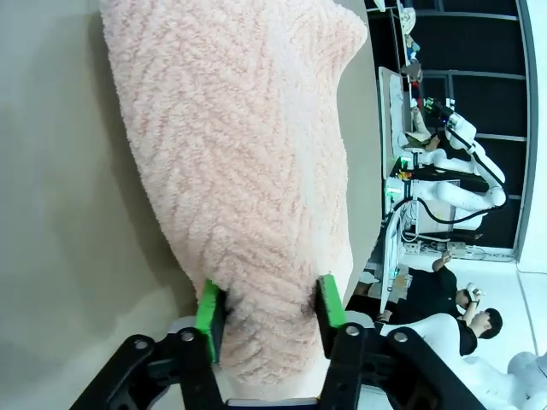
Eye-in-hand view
lens-to-pixel (377, 178) distance ... 67 centimetres
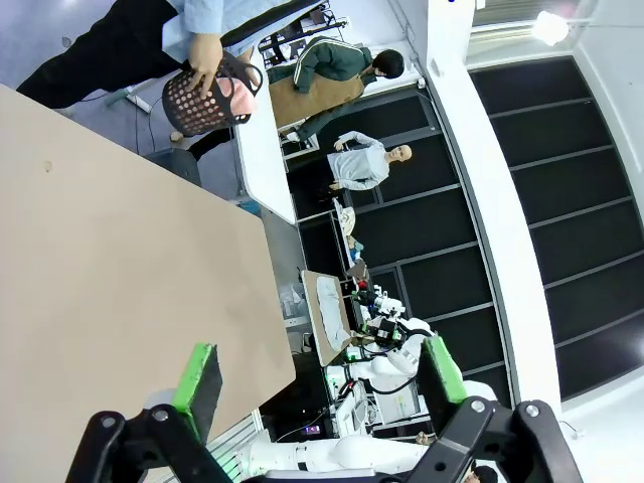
lens-to-pixel (277, 343) distance ... 116 centimetres
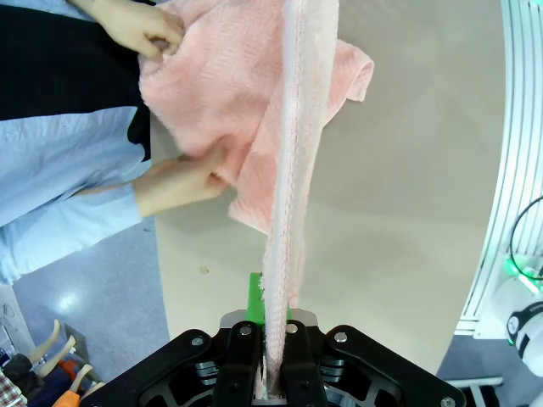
lens-to-pixel (374, 264) distance ... 49 centimetres
